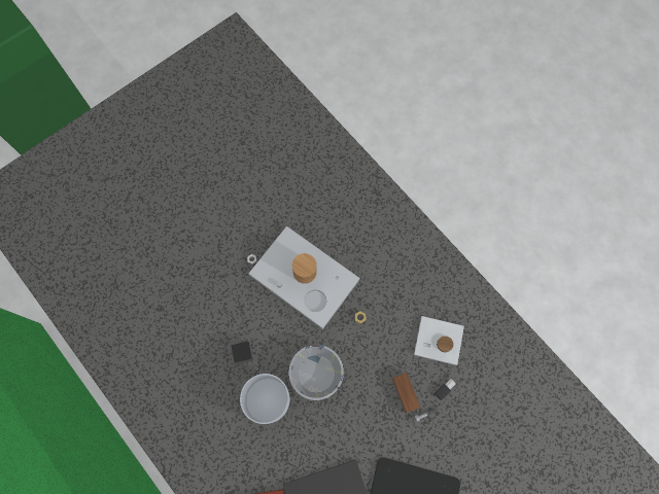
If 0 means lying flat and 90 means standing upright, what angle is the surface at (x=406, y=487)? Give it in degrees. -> 0°
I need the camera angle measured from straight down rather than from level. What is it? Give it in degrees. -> 17°
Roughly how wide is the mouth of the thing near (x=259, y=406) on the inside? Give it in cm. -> 7.6cm
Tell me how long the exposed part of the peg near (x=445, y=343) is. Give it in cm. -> 0.9cm
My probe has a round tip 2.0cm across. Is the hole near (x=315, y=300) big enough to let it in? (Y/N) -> Y
